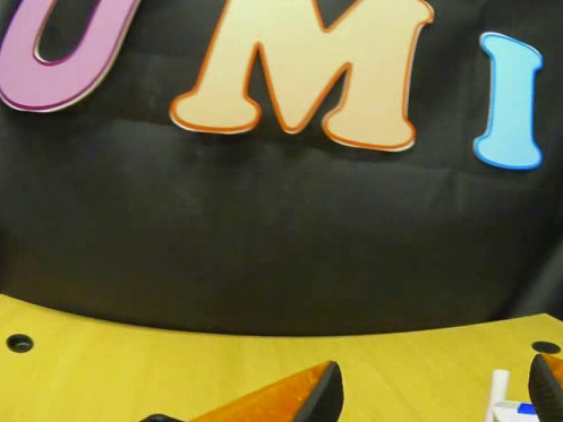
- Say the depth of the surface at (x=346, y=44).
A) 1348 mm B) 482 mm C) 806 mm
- B
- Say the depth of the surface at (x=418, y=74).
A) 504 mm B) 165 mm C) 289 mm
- A
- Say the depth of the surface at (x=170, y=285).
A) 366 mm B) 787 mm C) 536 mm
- C
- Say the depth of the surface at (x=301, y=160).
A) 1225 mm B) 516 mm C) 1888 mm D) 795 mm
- B
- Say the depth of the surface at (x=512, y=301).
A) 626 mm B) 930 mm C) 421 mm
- A
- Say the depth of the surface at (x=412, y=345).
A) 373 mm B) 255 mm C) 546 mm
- C
